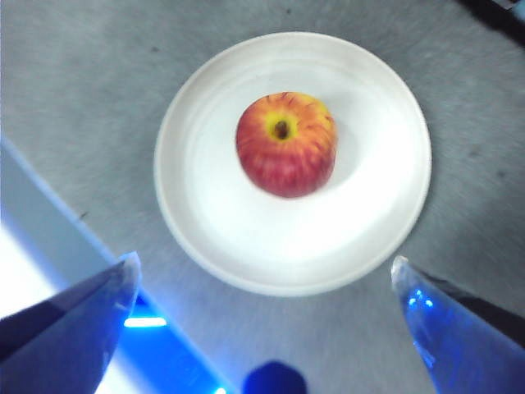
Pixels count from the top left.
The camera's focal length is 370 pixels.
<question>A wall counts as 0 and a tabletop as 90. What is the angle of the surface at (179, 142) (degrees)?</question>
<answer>66</answer>
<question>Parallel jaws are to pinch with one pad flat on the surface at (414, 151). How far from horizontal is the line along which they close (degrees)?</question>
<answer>54</answer>
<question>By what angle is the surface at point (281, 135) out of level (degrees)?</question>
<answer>5</answer>
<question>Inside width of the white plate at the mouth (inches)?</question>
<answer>7.5</answer>
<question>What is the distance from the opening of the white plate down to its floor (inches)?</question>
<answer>0.7</answer>
